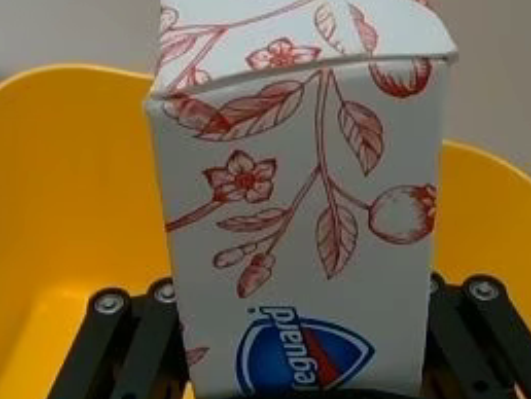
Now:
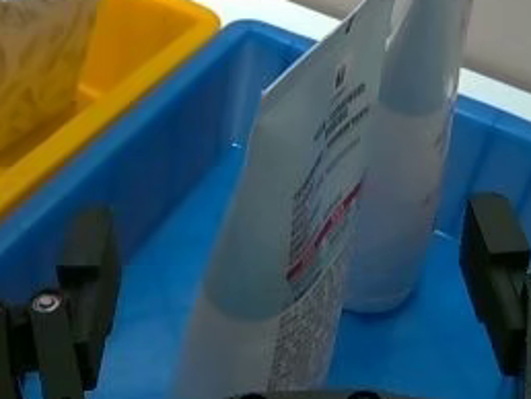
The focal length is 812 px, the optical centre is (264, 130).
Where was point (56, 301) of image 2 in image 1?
on the gripper
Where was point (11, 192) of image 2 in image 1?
out of view
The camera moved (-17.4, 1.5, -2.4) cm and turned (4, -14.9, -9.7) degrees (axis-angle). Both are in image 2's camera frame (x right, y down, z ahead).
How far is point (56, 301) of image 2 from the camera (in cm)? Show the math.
In image 1: it moves with the camera, so can't triangulate
Estimated depth ≈ 15.1 cm
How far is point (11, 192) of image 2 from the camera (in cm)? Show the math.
In image 1: out of view, so can't triangulate
Estimated depth ≈ 25.6 cm
